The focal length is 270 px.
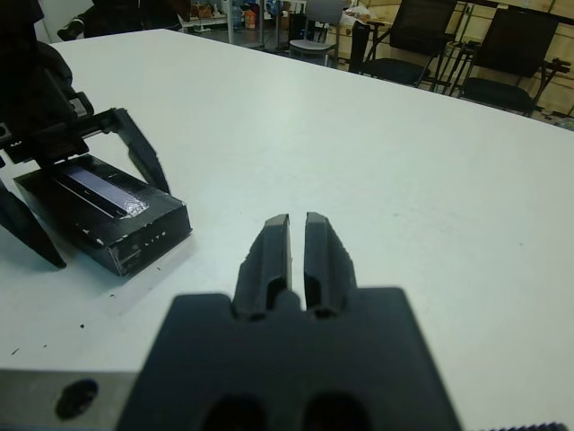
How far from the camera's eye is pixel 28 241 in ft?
0.511

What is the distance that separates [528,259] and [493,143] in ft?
0.736

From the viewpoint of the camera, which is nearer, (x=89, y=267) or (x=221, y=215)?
(x=89, y=267)

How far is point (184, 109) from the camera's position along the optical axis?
0.365m

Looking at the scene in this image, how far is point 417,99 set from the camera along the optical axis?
46.7 centimetres

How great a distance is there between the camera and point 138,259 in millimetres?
166

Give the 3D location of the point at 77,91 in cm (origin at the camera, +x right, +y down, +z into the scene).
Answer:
(-32.6, -20.7, 38.9)

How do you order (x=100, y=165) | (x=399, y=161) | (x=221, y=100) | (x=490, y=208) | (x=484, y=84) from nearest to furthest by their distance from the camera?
(x=100, y=165)
(x=490, y=208)
(x=399, y=161)
(x=221, y=100)
(x=484, y=84)

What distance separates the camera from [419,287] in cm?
17.9

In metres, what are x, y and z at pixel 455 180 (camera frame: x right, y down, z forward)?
(0.168, -0.052, 0.281)

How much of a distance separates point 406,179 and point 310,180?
101 mm

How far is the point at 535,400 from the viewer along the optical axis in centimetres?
13.3

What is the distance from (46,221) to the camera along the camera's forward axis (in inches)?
7.49

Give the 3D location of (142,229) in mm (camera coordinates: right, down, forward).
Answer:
(-92, -1, 159)

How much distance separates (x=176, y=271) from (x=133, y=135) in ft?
0.363

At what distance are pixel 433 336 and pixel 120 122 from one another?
0.258 m

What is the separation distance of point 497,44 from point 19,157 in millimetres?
2433

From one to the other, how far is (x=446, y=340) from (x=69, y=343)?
8.07 inches

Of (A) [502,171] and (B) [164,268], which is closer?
(B) [164,268]

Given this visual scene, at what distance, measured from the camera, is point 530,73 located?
1646 mm

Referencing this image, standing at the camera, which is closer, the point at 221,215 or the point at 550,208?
the point at 221,215

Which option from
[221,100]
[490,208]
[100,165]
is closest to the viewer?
[100,165]

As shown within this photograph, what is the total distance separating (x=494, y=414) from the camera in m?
0.127
